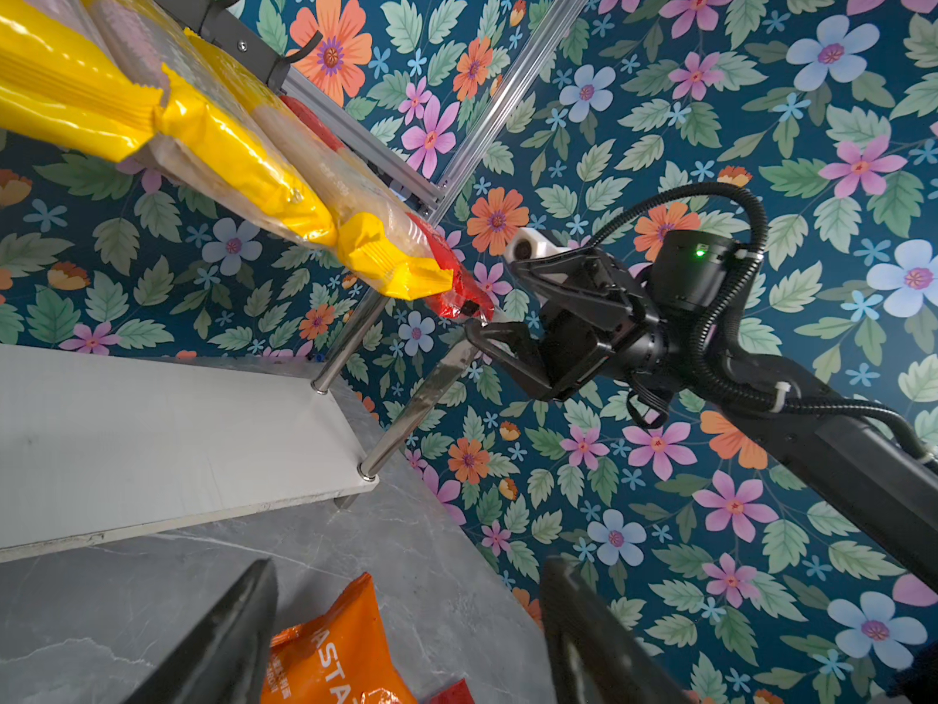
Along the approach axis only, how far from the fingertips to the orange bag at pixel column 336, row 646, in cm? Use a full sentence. Along where the gripper points, the separation between its tips and the orange bag at pixel column 336, row 646 is 14.3 centimetres.
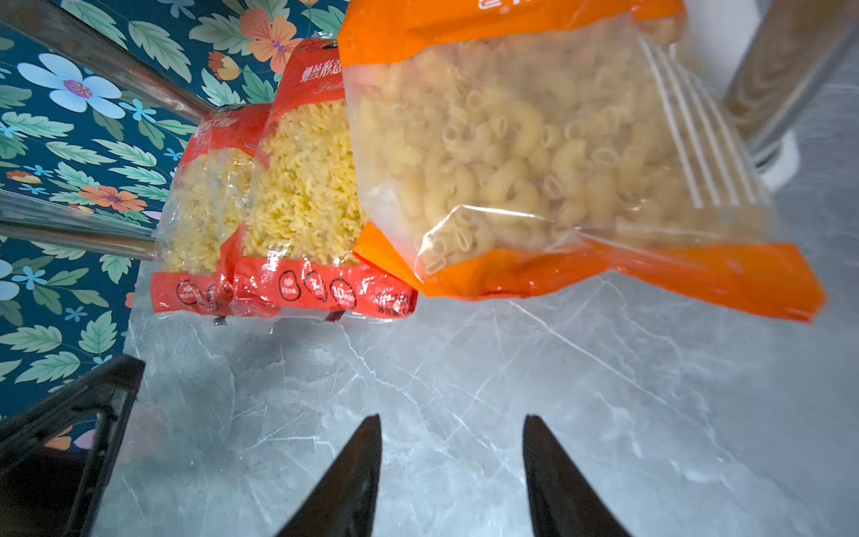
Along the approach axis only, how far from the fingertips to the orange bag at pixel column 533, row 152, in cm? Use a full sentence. Along where the gripper points, the separation between its tips and the orange bag at pixel column 533, row 152 is 7.4 centimetres.
